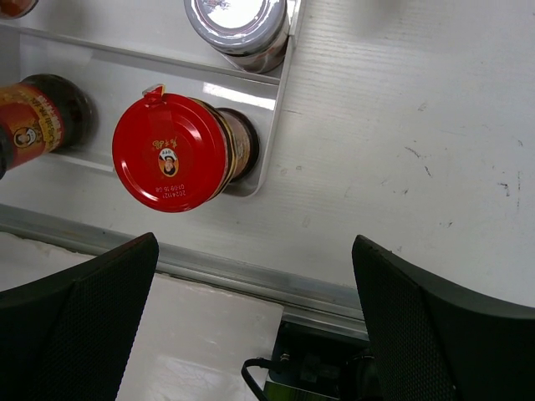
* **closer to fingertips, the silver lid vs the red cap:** The red cap.
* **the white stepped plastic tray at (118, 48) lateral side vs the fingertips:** Left.
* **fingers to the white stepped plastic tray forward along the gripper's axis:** 22 cm.
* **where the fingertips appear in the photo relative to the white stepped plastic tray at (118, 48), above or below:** Below.
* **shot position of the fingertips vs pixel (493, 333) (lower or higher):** Higher.
